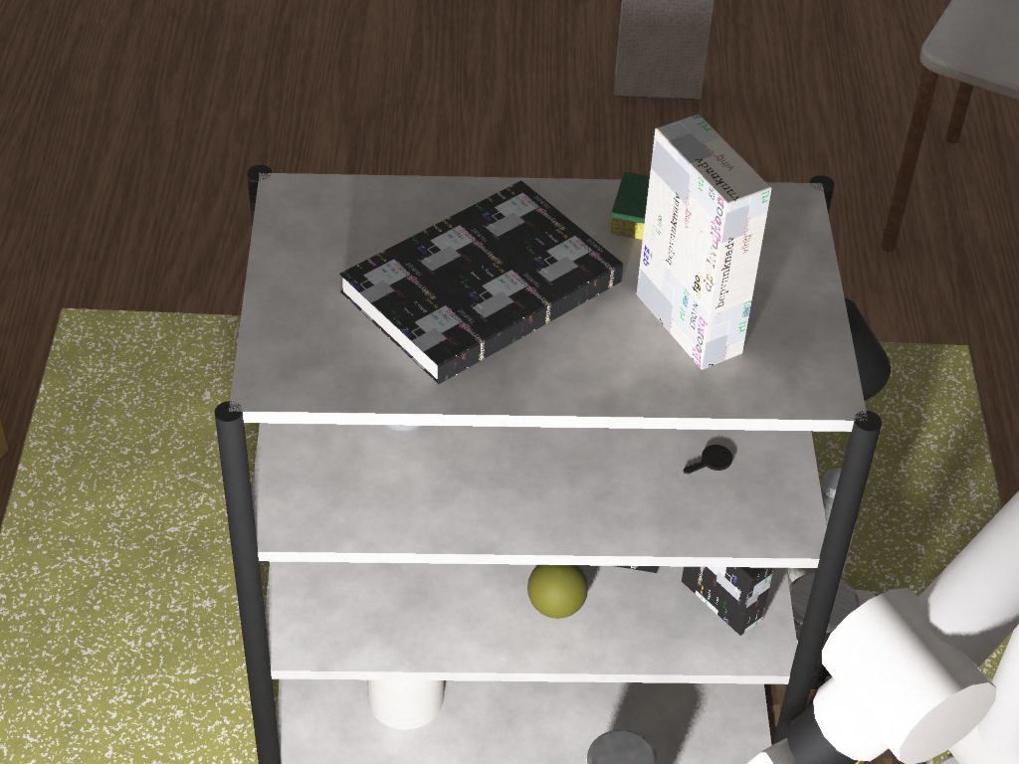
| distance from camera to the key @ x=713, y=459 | 5.4 feet. |
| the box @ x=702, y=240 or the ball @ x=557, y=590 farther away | The ball. |
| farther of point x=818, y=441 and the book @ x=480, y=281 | Point x=818, y=441. |
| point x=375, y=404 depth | 4.7 feet. |
